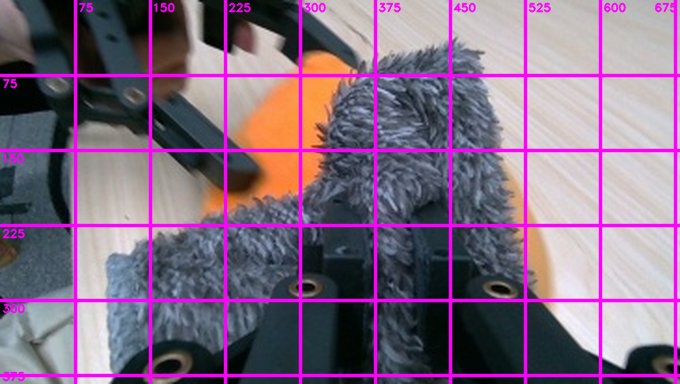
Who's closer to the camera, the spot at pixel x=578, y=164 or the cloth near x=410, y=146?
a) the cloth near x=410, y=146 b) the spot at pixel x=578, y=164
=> a
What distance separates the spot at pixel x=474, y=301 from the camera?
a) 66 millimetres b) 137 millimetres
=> a
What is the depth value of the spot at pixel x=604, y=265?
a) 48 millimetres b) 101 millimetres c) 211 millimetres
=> c
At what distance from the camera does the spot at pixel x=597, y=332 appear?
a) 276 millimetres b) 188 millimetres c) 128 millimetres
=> b
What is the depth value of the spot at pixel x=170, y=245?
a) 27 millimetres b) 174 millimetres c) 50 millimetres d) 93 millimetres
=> d
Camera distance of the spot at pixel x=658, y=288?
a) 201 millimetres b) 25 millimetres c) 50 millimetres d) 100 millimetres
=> a
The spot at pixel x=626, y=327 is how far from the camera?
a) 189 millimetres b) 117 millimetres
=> a
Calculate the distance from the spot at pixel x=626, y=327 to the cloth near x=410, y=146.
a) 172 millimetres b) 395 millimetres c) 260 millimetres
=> a
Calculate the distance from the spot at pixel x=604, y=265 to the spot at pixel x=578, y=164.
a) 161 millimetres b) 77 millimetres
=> b
